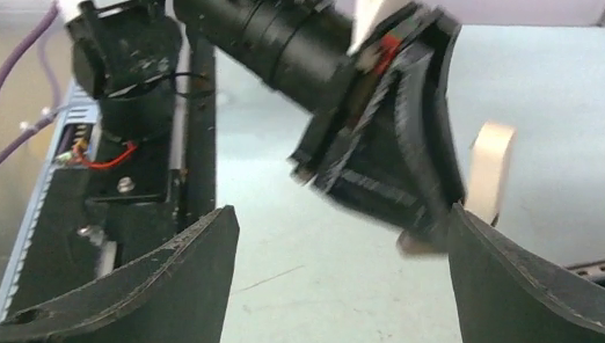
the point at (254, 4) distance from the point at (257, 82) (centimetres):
35.9
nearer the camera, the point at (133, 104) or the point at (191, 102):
point at (133, 104)
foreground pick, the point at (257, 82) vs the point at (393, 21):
point at (393, 21)
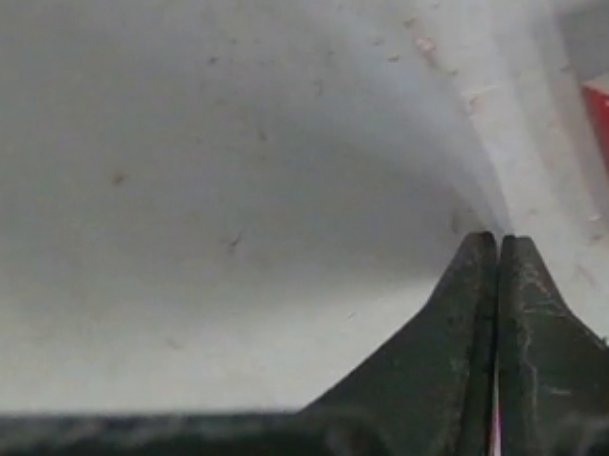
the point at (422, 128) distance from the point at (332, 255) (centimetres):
2.5
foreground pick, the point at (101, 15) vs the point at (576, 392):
point at (576, 392)
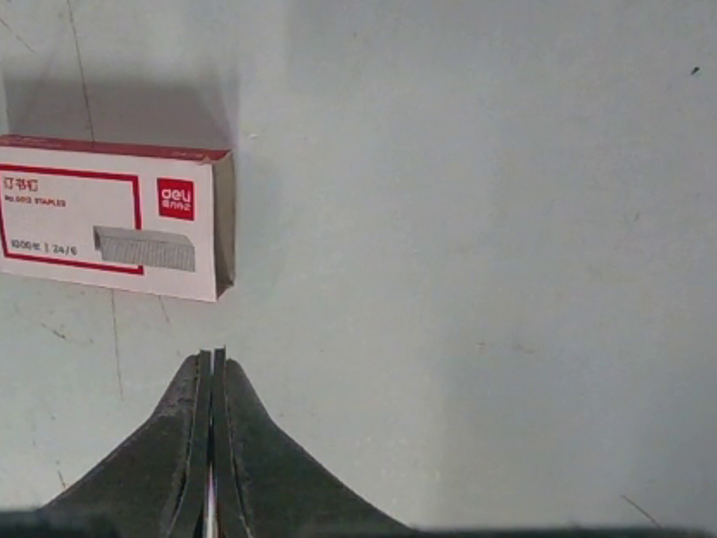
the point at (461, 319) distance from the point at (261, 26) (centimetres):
8.6
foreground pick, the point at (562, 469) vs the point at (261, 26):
point at (261, 26)
